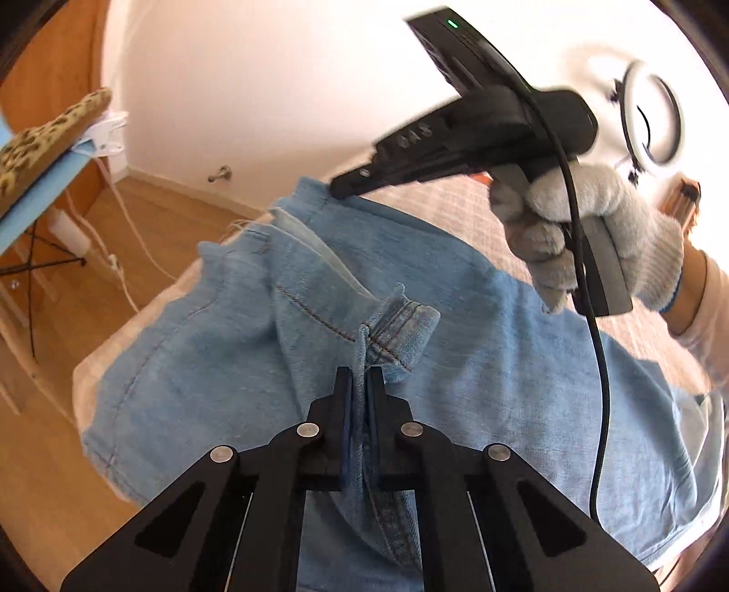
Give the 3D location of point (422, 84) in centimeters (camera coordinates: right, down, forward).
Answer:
(12.4, -42.4, 41.9)

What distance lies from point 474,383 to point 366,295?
0.082 metres

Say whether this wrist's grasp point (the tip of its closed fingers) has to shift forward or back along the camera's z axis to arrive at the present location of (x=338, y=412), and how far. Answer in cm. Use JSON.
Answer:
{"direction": "back", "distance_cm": 4.1}

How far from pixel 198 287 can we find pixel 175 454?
0.098 m

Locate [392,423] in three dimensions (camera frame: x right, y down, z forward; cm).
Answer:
(1.1, 4.0, 8.5)

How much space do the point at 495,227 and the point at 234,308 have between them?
31.5 centimetres

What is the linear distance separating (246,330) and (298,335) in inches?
1.07

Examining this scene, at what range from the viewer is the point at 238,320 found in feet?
0.454

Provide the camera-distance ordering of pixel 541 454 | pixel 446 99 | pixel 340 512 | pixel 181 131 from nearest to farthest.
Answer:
pixel 340 512 < pixel 541 454 < pixel 446 99 < pixel 181 131

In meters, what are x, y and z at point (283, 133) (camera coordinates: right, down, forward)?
(-0.189, -0.422, 0.598)

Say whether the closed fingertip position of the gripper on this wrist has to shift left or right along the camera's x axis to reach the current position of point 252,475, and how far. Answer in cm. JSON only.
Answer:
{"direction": "left", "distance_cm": 2.9}

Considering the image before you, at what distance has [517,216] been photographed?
0.434ft

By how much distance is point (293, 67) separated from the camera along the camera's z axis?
0.465 m

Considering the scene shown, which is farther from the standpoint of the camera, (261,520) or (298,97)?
(298,97)

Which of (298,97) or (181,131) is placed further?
(181,131)

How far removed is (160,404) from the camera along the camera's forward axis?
10.4 centimetres

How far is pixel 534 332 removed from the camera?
190 mm

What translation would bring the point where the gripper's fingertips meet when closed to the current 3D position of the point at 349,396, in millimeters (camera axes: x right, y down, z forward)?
(-3, 0, -31)

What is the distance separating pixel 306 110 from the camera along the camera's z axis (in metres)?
0.538

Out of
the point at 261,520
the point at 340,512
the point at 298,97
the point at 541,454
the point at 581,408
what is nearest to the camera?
the point at 261,520

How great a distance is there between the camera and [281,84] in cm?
50.5

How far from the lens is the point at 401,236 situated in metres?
0.210

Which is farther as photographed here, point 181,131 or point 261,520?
point 181,131

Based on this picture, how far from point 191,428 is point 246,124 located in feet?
2.532

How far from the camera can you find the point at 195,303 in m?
0.142

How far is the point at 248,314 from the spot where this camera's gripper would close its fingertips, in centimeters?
6.6

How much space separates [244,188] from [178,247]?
10.45 inches
